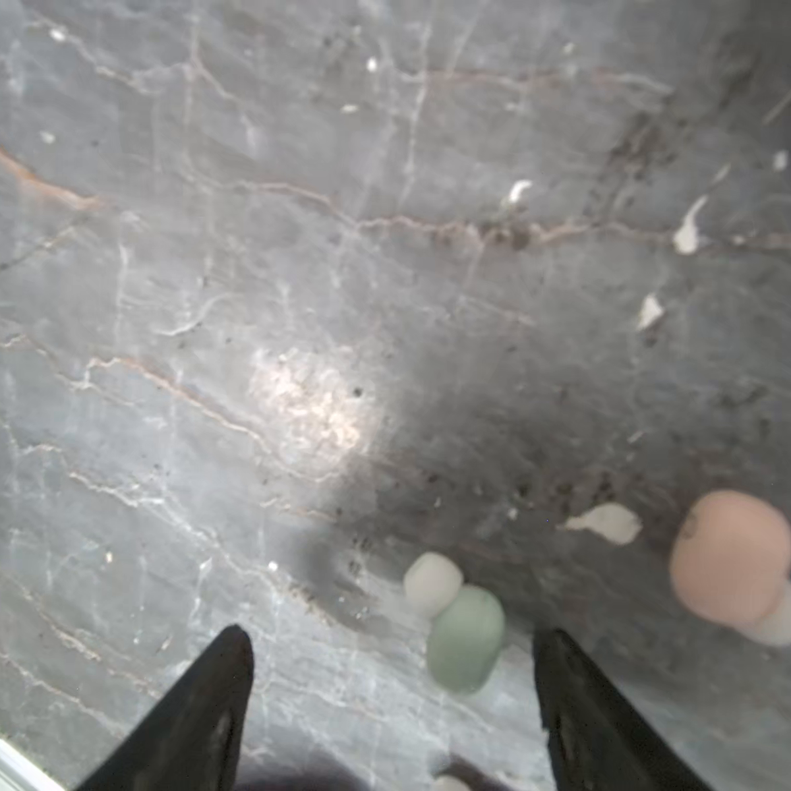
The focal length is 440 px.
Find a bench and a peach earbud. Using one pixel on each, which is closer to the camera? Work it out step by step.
Bench: at (134, 308), depth ≈ 10.4 cm
Peach earbud: at (732, 554), depth ≈ 7.2 cm
Compare the depths: 7.2 < 10.4
Closer to the camera: peach earbud
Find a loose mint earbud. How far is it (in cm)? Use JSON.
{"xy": [465, 640], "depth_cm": 9.6}
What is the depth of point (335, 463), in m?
0.100
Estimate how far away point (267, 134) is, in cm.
8.6
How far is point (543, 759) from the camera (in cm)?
10.6
